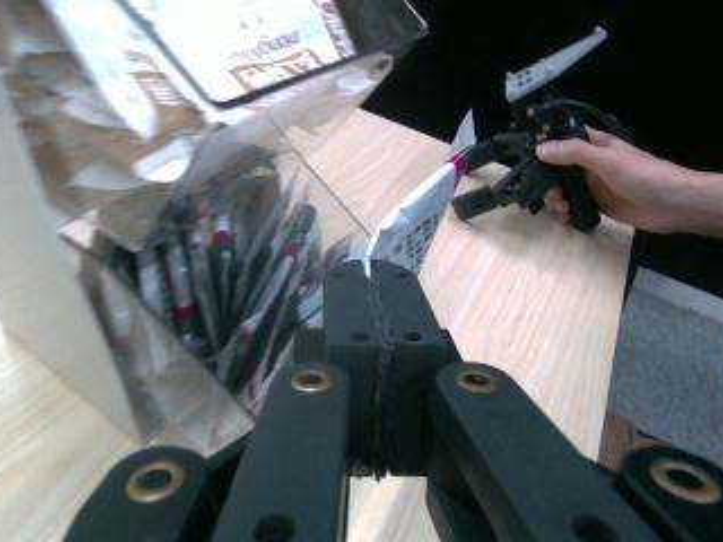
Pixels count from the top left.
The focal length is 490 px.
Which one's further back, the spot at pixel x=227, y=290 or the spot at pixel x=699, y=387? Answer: the spot at pixel x=699, y=387
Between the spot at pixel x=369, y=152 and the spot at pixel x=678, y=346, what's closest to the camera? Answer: the spot at pixel x=369, y=152
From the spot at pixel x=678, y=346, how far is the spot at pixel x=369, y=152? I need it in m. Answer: 1.306 m
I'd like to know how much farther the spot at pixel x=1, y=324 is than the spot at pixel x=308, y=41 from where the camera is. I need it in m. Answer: 0.094 m
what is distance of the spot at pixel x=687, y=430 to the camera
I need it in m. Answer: 1.225 m
